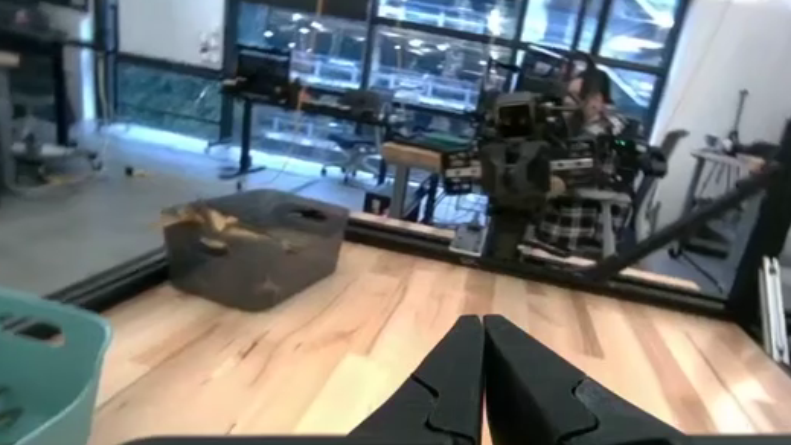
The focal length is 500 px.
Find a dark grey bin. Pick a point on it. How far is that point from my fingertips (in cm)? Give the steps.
Where the fingertips would meet: pixel (482, 338), depth ≈ 11.0 cm
Dark grey bin: pixel (243, 264), depth ≈ 48.8 cm
Forward = object depth − fingertip depth = 48.8 − 11.0 = 37.8 cm
Right of the fingertips ≈ -20.1 cm
Down from the fingertips ≈ -0.7 cm
Distance = √(forward² + right² + down²) = √(37.8² + (-20.1)² + (-0.7)²) = 42.8 cm
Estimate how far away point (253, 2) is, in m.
4.084
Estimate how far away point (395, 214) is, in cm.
215.2
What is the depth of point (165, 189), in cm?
369.0
